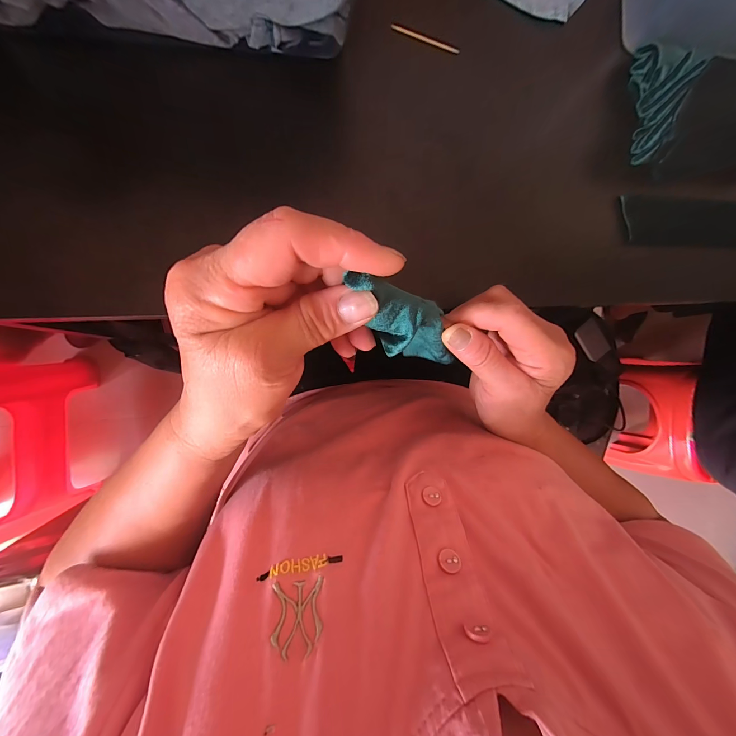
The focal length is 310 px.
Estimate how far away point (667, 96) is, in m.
0.27
